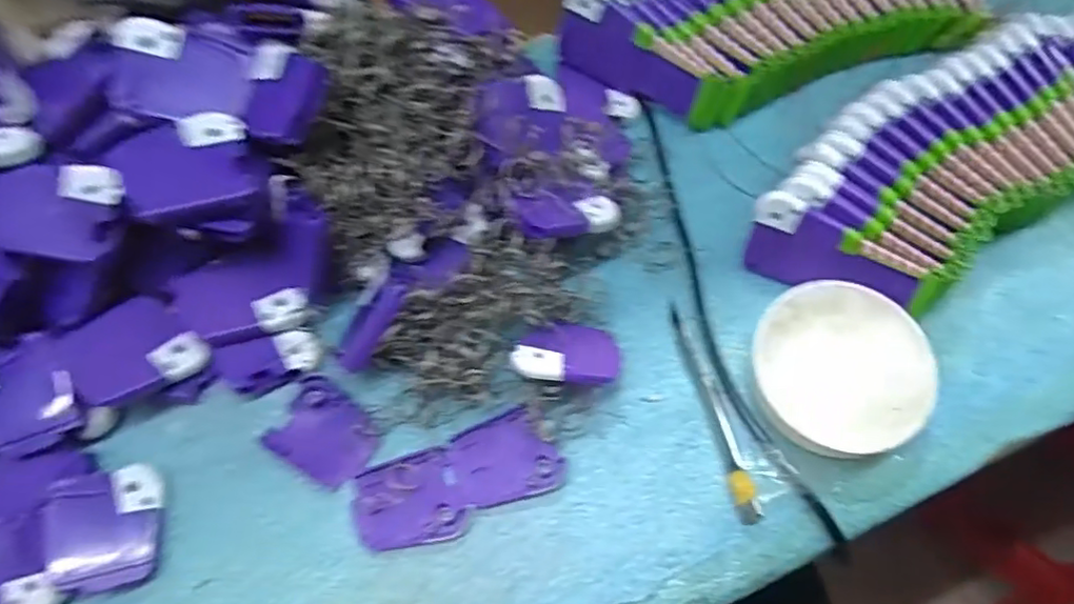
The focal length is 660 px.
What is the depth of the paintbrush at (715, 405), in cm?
39.4
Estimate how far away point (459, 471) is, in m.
0.369
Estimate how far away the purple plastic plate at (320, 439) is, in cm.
37.9
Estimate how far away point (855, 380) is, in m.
0.381
